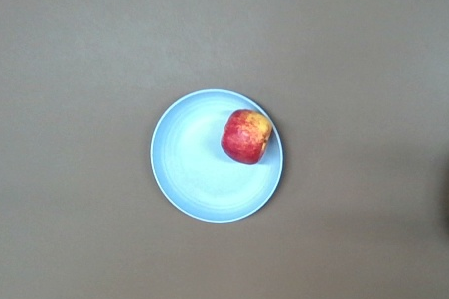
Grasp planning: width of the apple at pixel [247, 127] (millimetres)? 60 mm
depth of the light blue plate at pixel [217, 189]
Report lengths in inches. 23.9 in
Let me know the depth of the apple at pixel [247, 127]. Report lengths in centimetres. 51.2 cm
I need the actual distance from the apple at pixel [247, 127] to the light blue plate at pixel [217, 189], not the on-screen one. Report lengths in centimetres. 13.4 cm
